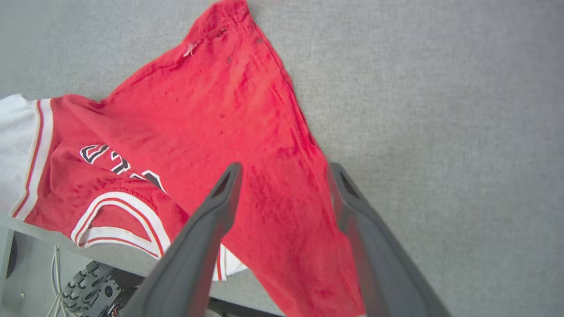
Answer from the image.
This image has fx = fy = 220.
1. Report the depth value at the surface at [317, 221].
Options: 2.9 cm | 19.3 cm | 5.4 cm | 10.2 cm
19.3 cm
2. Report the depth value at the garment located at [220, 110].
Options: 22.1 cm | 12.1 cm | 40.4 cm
22.1 cm
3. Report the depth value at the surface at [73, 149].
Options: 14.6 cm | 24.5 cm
24.5 cm
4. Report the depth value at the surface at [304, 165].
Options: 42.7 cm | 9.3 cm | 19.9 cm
19.9 cm
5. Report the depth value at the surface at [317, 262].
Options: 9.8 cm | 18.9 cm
18.9 cm
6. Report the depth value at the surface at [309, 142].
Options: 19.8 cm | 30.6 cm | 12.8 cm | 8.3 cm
19.8 cm
